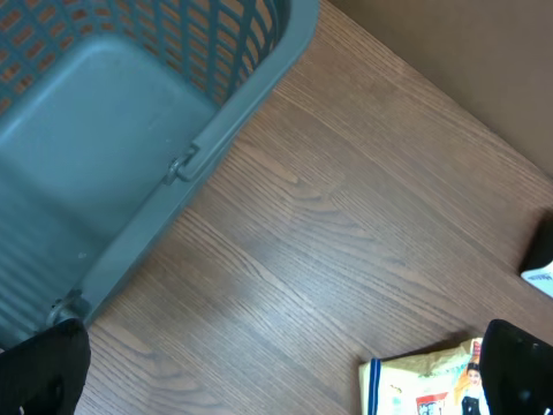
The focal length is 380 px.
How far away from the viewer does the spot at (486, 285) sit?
52.6 cm
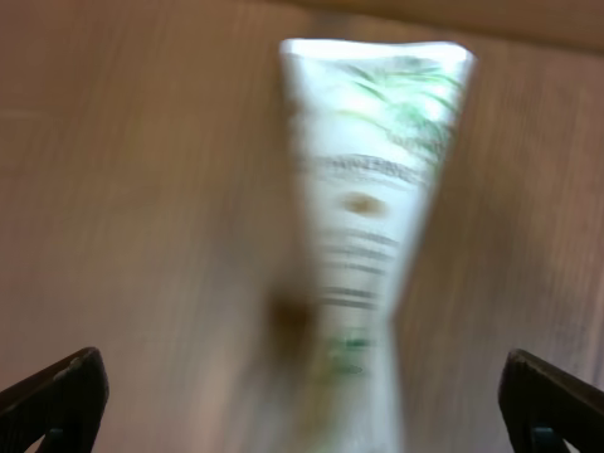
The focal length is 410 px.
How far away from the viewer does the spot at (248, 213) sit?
20.0 cm
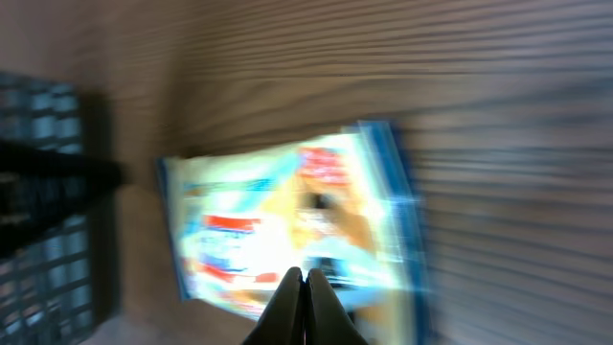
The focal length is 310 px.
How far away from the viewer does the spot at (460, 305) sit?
15.2 cm
